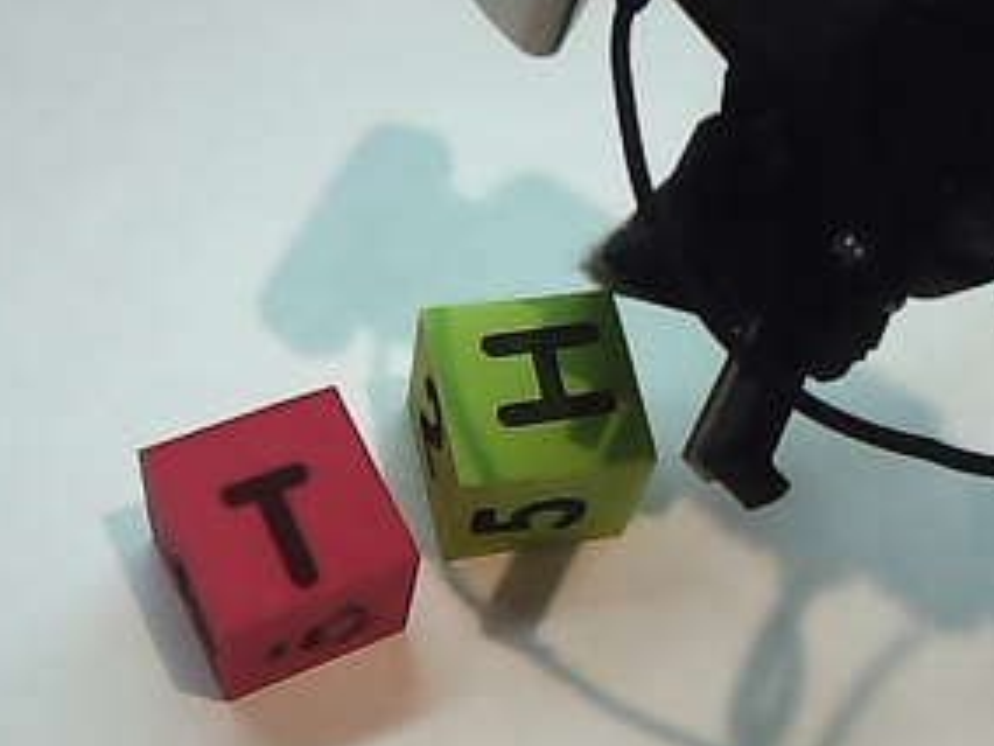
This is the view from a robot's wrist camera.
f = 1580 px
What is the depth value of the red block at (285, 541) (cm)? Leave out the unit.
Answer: 37.1
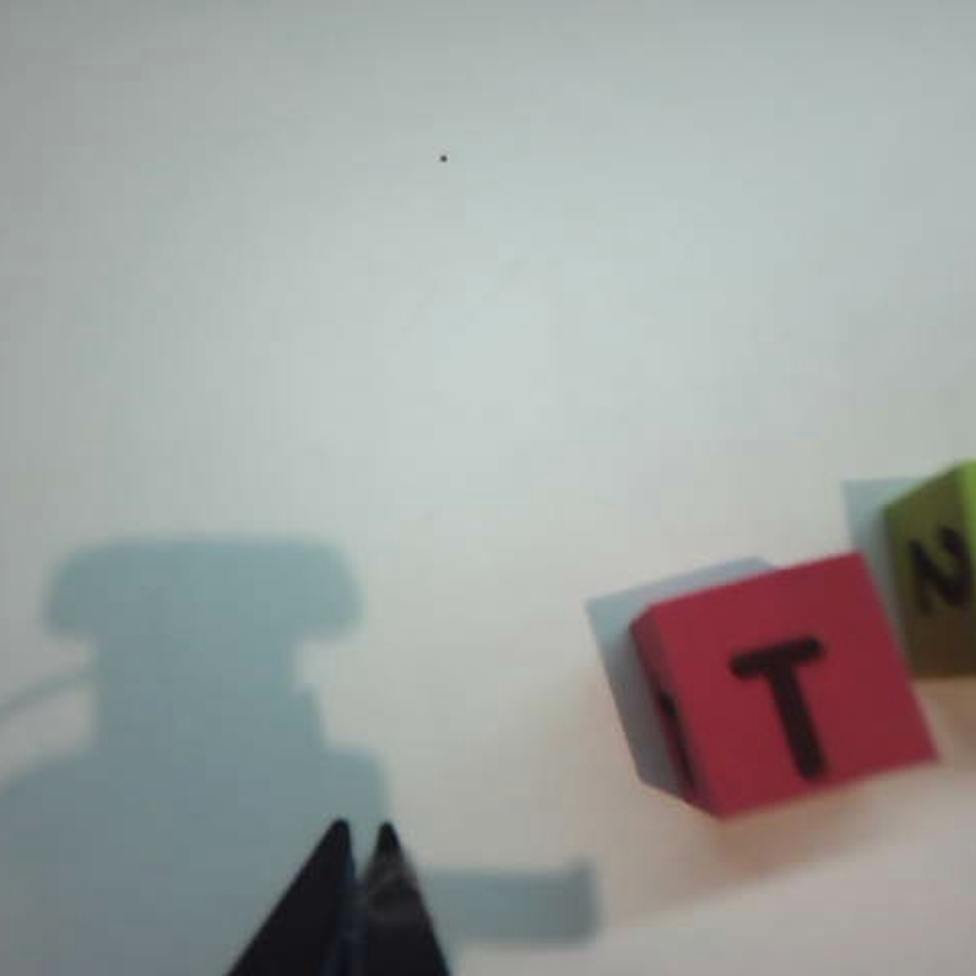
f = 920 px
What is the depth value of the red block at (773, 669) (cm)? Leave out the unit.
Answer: 21.4
